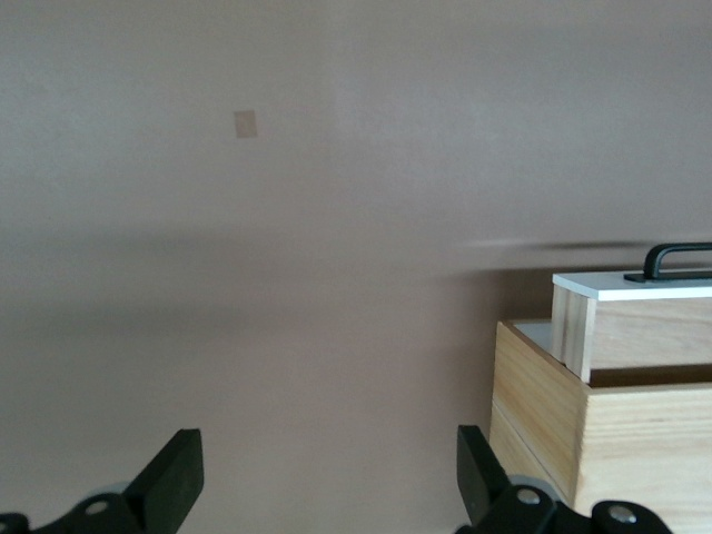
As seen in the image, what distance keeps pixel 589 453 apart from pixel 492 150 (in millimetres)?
340

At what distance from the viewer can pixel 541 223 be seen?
1.781ft

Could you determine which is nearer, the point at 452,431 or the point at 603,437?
the point at 603,437

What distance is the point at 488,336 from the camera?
56.9 centimetres

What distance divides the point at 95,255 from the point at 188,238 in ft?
0.367

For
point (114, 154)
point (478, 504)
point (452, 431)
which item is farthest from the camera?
point (452, 431)

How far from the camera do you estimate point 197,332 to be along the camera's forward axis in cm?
53.7

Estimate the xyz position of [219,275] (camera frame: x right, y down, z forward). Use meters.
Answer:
(-0.170, 0.004, 0.525)

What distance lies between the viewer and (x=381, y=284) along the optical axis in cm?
54.3

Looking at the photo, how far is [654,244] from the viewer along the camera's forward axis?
0.562m

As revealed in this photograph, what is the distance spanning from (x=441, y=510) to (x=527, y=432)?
0.233 metres

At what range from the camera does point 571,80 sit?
510mm

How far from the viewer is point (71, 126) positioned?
18.79 inches

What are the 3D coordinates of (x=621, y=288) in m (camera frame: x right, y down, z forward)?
(0.226, 0.014, 0.369)

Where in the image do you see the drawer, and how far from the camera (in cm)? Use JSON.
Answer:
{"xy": [641, 323], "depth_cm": 44.0}

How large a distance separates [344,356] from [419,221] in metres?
0.197

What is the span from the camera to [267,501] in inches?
23.44

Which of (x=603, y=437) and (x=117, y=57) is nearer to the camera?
(x=603, y=437)
